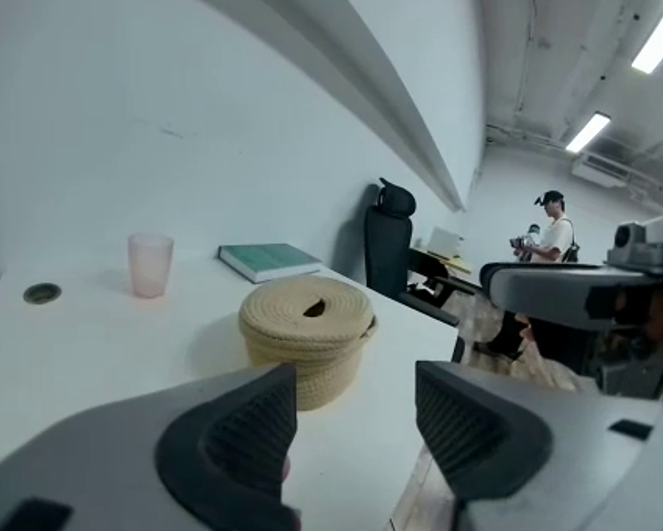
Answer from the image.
**The box seen at (x=309, y=334) vs the surface at (x=395, y=214): is the first one nearer the camera?**
Yes

**Compared with the surface at (x=404, y=306), is the surface at (x=214, y=211) closer to the camera?**
Yes

**distance from camera to the surface at (x=400, y=136)? A rough figure will do.**
121 cm

**please estimate depth for the surface at (x=517, y=194)
A rough figure will do.**
372 cm

